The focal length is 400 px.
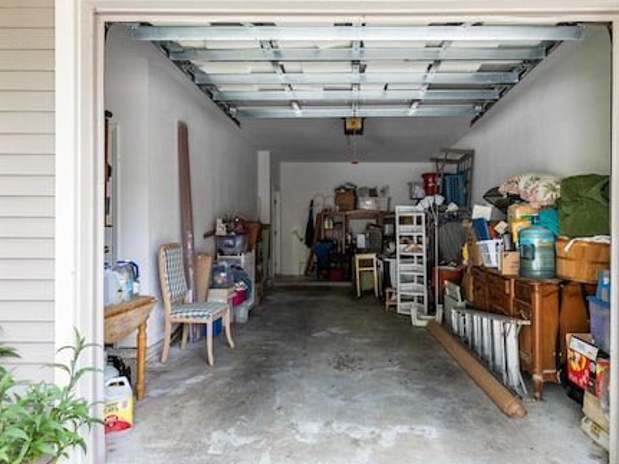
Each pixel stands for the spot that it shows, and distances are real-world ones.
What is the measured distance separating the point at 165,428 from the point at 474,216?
9.64ft

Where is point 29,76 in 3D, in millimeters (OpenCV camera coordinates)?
(-1227, -688, 1876)

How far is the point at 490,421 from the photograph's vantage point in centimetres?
230

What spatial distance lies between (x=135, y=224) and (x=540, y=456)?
3.42m

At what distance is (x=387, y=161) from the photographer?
8.90 m

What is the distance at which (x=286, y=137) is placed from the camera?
6.89 metres

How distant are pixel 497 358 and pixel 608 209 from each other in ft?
4.32

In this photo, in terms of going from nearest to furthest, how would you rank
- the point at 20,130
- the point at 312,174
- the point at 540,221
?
the point at 20,130, the point at 540,221, the point at 312,174

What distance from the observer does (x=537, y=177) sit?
286 cm

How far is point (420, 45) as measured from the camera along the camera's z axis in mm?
3065

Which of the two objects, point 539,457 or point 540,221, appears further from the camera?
point 540,221

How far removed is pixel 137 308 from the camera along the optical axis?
258cm

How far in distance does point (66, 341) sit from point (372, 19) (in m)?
2.01

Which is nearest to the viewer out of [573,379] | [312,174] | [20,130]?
[20,130]

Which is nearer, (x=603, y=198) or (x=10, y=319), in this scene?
(x=10, y=319)

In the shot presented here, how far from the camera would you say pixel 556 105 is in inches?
128

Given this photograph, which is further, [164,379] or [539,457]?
[164,379]

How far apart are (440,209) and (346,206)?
3.31m

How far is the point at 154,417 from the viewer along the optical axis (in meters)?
2.52

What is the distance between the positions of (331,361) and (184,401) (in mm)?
1258

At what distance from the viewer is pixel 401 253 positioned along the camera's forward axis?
5220 millimetres

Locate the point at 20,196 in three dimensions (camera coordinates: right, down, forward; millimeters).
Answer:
(-1272, -161, 1894)

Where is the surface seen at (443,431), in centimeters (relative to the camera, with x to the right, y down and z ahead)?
(77, 113, 221)
